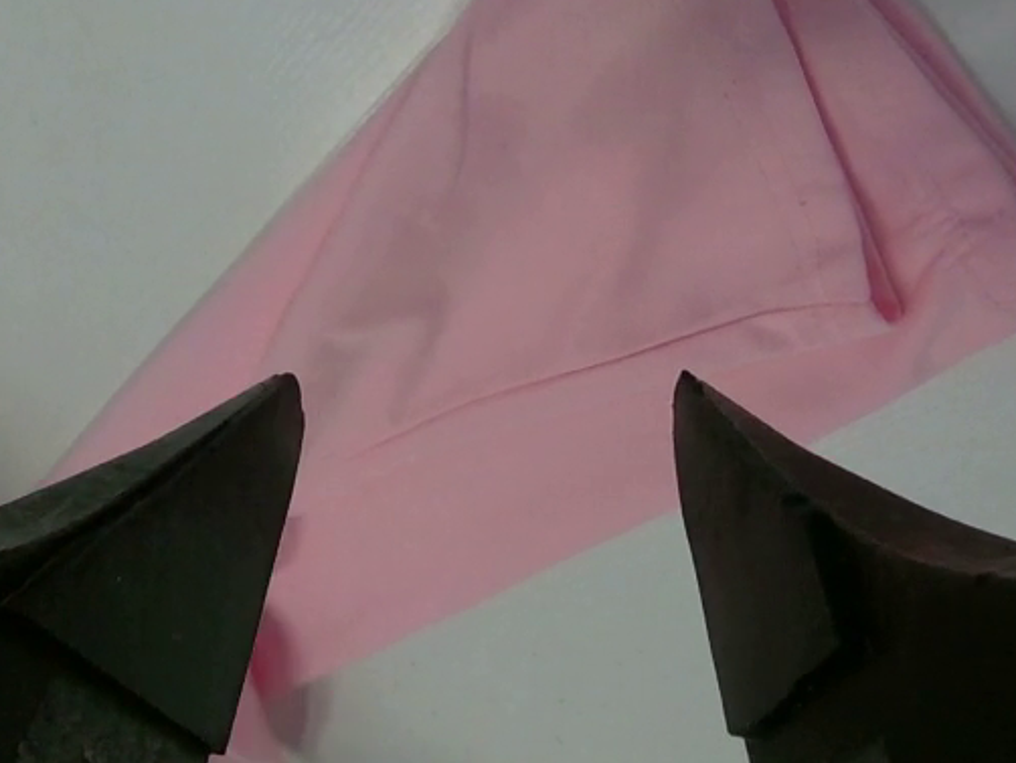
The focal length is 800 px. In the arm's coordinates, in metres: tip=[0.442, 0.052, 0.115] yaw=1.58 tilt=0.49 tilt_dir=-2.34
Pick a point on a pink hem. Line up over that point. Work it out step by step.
Pink hem: at (658, 181)
Where the gripper would land: (619, 194)
Gap right in the image ≈ 0.011 m
Gap up in the image ≈ 0.006 m
Image right, in the arm's axes = (cos(yaw), sin(yaw)) = (cos(1.58), sin(1.58)) = (-0.009, 1.000)
Image up, in the arm's axes = (-sin(yaw), cos(yaw)) = (-1.000, -0.009)
Move = gap right × image right + gap up × image up = 0.011 × (-0.009, 1.000) + 0.006 × (-1.000, -0.009) = (-0.006, 0.011) m
New position = tip + move = (0.442, 0.052) + (-0.006, 0.011) = (0.436, 0.063) m
Distance to move = √((-0.006)² + 0.011²) = 0.013 m
Lined up to begin with (within 0.02 m)? 0.013 < 0.02, so yes
